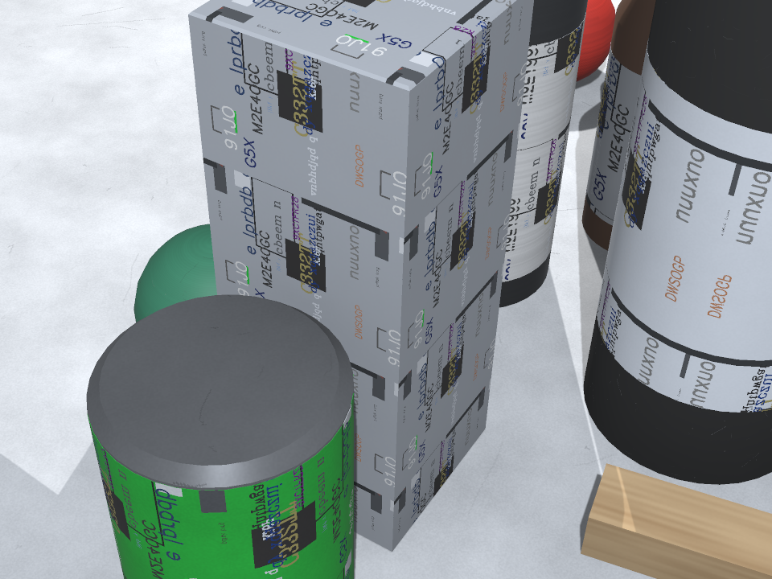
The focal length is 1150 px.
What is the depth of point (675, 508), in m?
0.40
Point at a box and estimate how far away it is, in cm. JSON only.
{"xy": [371, 205], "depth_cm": 31.3}
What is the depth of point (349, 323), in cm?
34.7
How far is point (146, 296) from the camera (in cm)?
43.1
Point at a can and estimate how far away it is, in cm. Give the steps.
Pixel: (227, 443)
Endpoints: (92, 436), (353, 436)
Size in the image = 353 - 92 = 261 px
Actual size ~ 7.1 cm
Depth = focal length * actual size / size in the image = 1150 * 7.1 / 261 = 31.3 cm
